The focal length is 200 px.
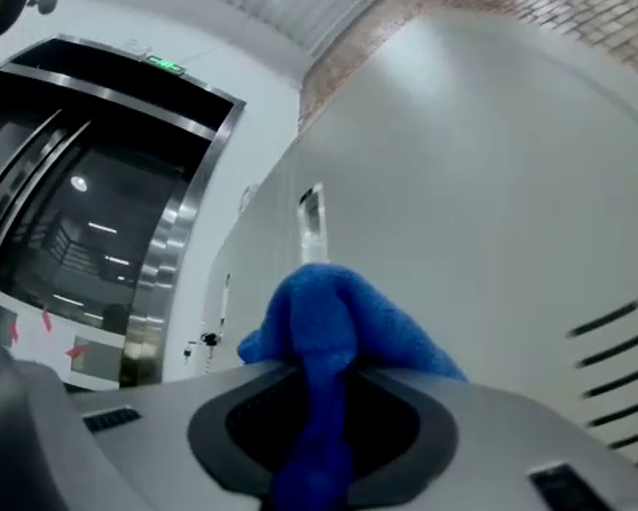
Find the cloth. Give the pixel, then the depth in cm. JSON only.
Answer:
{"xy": [327, 347], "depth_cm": 8.9}

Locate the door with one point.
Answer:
(511, 198)

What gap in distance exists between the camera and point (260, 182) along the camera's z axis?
3.775ft

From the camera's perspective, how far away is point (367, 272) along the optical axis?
0.116 metres

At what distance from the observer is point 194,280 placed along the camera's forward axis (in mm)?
698

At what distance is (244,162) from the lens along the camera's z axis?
44.95 inches

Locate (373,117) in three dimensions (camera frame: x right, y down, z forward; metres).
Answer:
(0.047, -0.122, 0.154)

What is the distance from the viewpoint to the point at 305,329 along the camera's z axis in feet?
0.301

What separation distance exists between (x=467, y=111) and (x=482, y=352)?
4.87 inches

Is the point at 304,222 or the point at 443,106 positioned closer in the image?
the point at 443,106

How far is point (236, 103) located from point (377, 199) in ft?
5.838

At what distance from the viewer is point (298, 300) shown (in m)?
0.095

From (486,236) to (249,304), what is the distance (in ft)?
0.855

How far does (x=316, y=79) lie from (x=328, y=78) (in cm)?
50.6

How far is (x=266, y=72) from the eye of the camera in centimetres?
210.4

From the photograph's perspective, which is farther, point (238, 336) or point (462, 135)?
point (238, 336)

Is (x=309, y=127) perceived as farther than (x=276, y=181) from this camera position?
No

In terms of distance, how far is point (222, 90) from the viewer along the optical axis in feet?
4.499

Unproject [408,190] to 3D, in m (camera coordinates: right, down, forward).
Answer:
(0.051, -0.037, 0.107)
